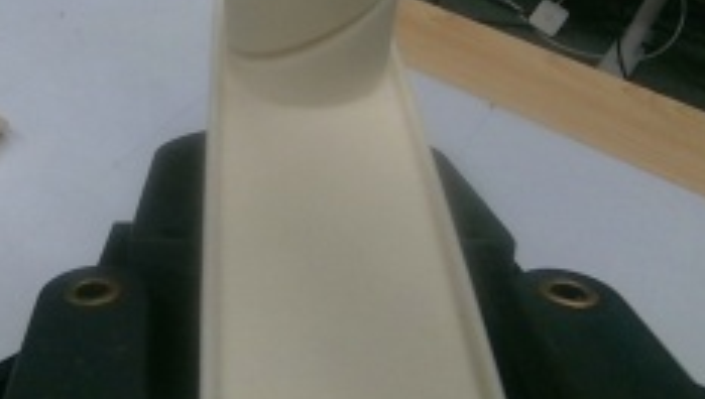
please estimate depth for the brush at <313, 306>
Measure in centimetres. No need to be exact. Approximately 8 cm.
camera to point <43, 194> distance pls
Measure in centimetres. No need to be exact. Approximately 27 cm.
What's the range from the camera to point <65, 213>? Measure in centimetres. No need to be exact. Approximately 26 cm.
Estimate how far from the lens point <385, 143> is. Measure in centimetres. No need to be exact. Approximately 9 cm.
Estimate the camera's range to point <434, 107>. Measure in centimetres. No need to be exact. Approximately 34 cm.
